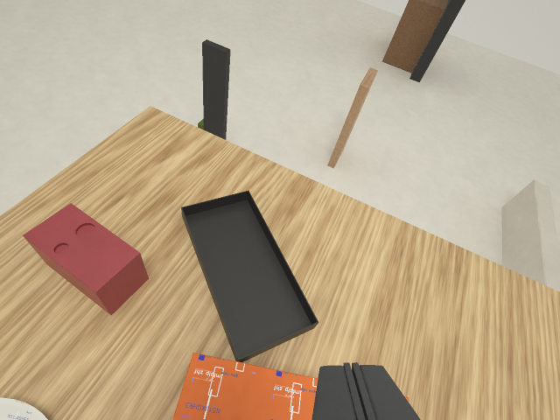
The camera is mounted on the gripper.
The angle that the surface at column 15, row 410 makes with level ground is 22 degrees.
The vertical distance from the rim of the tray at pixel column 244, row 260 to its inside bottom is 2.4 centimeters.
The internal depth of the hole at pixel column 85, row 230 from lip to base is 0.5 centimeters.
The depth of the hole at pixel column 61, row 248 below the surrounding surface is 0.5 centimeters.
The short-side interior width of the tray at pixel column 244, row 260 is 11.4 centimeters.
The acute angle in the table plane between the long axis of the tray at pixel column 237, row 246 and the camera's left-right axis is 64 degrees.
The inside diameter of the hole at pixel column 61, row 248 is 1.6 centimeters.
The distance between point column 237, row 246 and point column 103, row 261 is 19.3 centimeters.
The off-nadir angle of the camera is 39 degrees.
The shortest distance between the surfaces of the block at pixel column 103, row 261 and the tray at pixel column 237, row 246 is 7.3 centimeters.
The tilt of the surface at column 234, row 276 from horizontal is 0 degrees.
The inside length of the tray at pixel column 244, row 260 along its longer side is 24.4 centimeters.
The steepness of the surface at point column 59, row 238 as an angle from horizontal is 1 degree.
